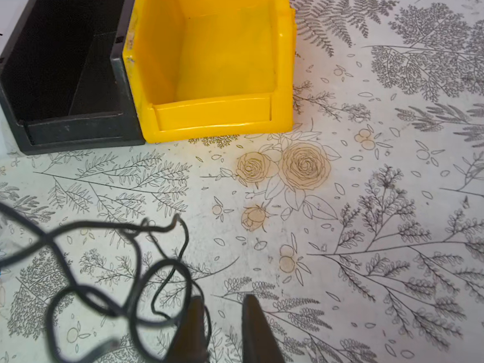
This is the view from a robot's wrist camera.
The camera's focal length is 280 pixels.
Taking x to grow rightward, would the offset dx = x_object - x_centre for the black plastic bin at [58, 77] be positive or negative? negative
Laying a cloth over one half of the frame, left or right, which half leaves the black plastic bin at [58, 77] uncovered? right
